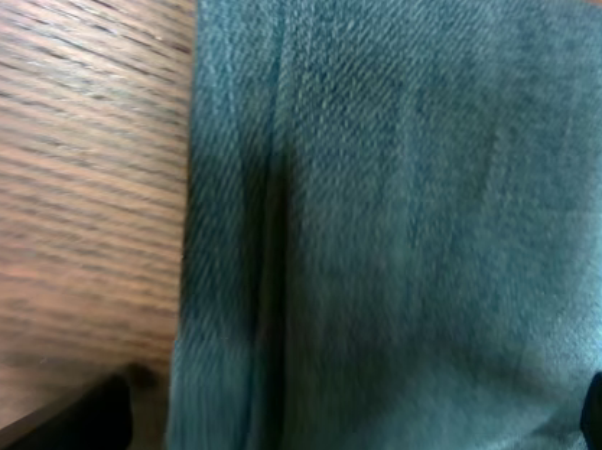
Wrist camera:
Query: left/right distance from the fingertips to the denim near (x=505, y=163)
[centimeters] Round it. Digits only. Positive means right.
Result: 3
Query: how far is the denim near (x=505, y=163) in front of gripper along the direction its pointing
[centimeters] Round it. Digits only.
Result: 3
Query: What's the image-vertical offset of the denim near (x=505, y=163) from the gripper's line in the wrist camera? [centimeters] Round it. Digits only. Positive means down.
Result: -4
